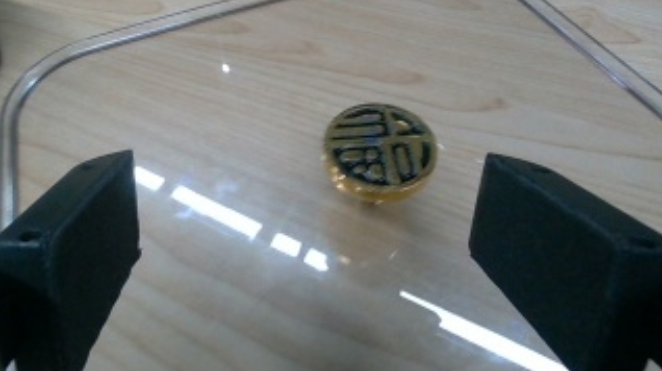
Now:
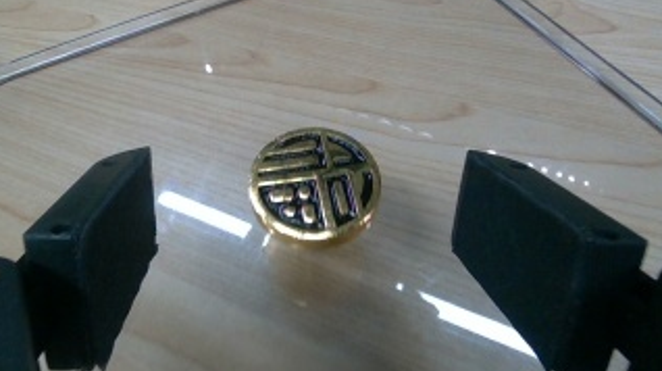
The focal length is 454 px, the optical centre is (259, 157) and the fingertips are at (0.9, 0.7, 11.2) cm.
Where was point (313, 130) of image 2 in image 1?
[378, 105]
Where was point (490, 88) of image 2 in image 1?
[523, 86]
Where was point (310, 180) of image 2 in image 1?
[377, 145]
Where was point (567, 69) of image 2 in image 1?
[595, 74]
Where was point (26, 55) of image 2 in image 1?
[99, 33]
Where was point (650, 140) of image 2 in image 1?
out of view
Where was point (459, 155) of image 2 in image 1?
[493, 143]
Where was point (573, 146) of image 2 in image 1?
[597, 140]
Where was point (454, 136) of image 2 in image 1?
[490, 125]
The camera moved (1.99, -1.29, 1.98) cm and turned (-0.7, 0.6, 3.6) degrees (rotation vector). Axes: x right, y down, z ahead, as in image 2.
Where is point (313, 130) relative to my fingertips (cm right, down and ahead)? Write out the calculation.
Same point in image 1: (378, 105)
Lens distortion: small
Corrected for the turn = (378, 105) rotated by (0.7, -0.6, -3.6) degrees = (369, 92)
Shift in x = 369 - 313 = 56 px
Pixels from centre = 369 - 259 = 110 px
Depth = (focal length * move right - pixels from centre * move ahead) / shift = (454 * 1.99 - 110 * 1.98) / 56 = (903.46 - 217.8) / 56 = 685.66 / 56 = 12.2 cm
Right of the camera = (x - centre x) * depth / focal length = (313 - 259) * 12.2 / 454 = 1.5 cm
Down from the camera = (y - centre y) * depth / focal length = (130 - 157) * 12.2 / 454 = -0.7 cm
From the fingertips = (right, down, depth) - fingertips = (1.5, -0.7, 12.2) - (0.9, 0.7, 11.2) = (0.6, -1.4, 1.0) cm
Between the fingers? maybe
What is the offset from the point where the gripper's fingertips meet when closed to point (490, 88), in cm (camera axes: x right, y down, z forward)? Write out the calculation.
Same point in image 1: (523, 86)
Lens distortion: small
Corrected for the turn = (523, 86) rotated by (0.7, -0.6, -3.6) degrees = (512, 65)
Shift in y = 65 - 88 = -23 px
Pixels from centre = 65 - 157 = -92 px
Depth = (focal length * move down - pixels from centre * move ahead) / shift = (454 * (-1.29) - (-92) * 1.98) / (-23) = (-585.66 - (-182.16)) / (-23) = -403.5 / (-23) = 17.5 cm
Right of the camera = (x - centre x) * depth / focal length = (490 - 259) * 17.5 / 454 = 8.9 cm
Down from the camera = (y - centre y) * depth / focal length = (88 - 157) * 17.5 / 454 = -2.7 cm
From the fingertips = (right, down, depth) - fingertips = (8.9, -2.7, 17.5) - (0.9, 0.7, 11.2) = (8.0, -3.4, 6.3) cm
Between the fingers? no
